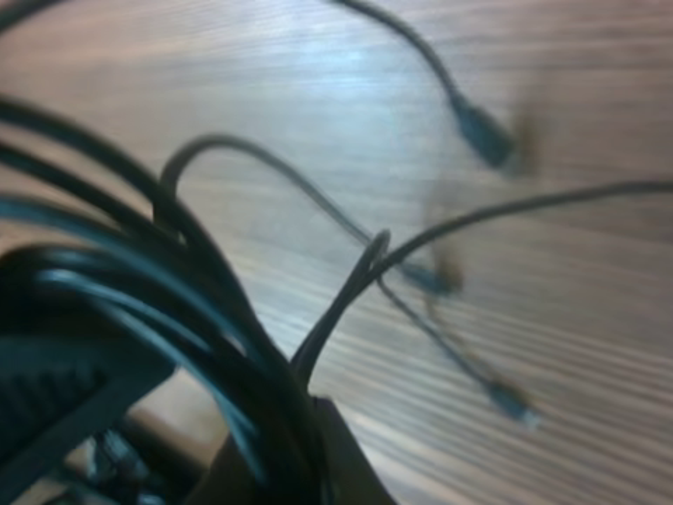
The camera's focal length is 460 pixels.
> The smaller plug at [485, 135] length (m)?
Around 0.039 m, longest side.
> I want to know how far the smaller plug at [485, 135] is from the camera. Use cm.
Around 20.6 cm.
